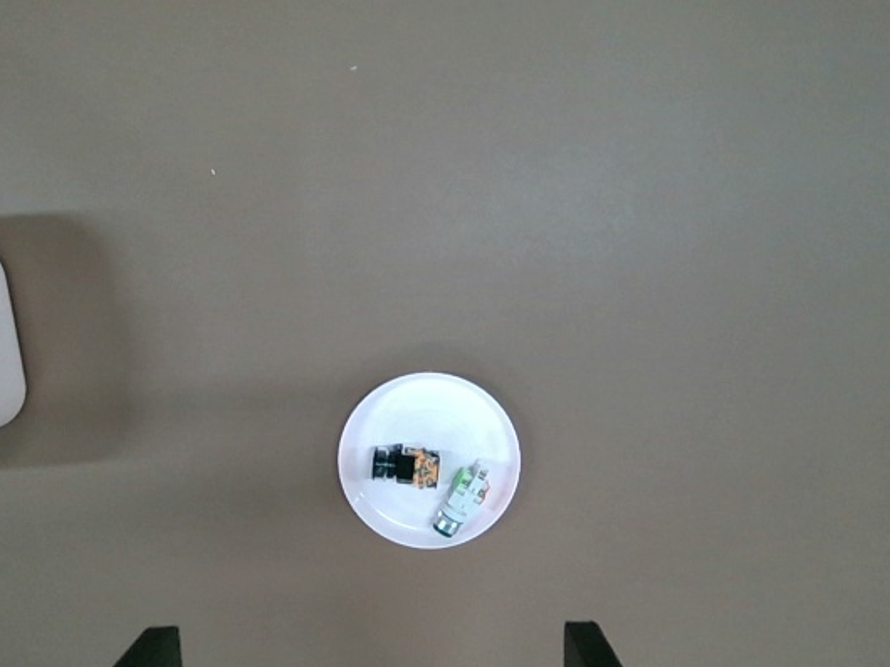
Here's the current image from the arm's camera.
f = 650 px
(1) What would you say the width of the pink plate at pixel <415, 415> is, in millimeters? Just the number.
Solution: 188
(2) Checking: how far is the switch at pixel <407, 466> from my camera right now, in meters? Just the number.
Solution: 0.648
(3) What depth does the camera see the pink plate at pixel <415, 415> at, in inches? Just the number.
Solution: 26.1
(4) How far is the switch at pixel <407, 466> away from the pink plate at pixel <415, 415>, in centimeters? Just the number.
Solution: 5.2
